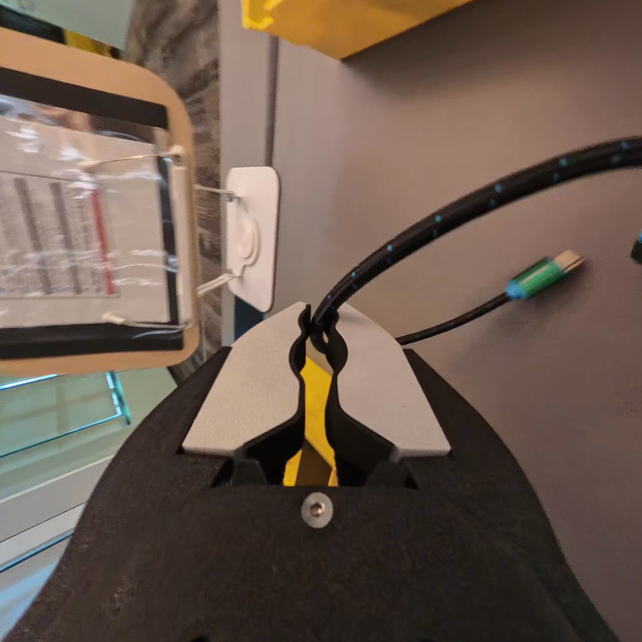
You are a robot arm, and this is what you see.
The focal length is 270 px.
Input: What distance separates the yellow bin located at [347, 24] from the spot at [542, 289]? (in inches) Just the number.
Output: 10.2
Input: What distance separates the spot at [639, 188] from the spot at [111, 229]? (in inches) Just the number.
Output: 17.4
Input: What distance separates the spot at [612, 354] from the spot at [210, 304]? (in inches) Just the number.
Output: 112.1
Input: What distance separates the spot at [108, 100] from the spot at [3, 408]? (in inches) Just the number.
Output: 213.7
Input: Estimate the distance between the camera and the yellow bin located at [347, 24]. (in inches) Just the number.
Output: 8.6
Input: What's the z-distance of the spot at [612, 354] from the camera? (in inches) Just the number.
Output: 6.7
